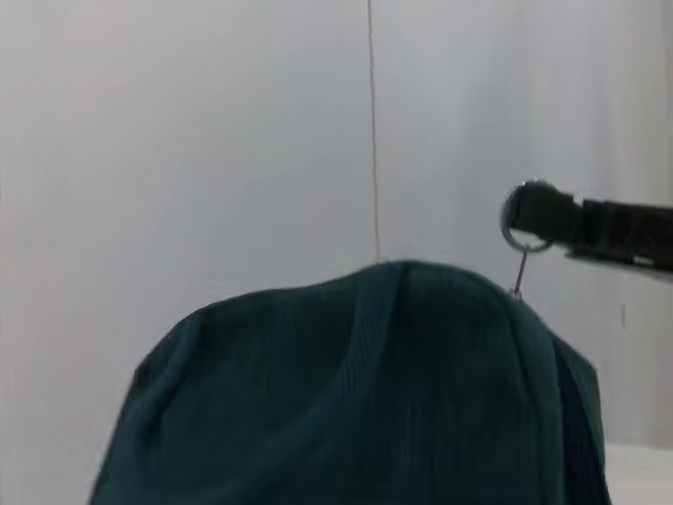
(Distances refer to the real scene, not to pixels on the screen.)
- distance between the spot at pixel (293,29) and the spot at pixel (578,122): 62.2 centimeters
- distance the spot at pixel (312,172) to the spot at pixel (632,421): 86.5 centimeters
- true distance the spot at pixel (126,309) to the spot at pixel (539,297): 62.9 centimeters
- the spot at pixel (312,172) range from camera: 57.8 centimeters
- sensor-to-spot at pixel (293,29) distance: 57.0 centimeters
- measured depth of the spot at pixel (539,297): 89.5 centimeters
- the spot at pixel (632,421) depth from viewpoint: 113.8 centimeters
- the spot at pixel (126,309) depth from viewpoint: 43.6 centimeters
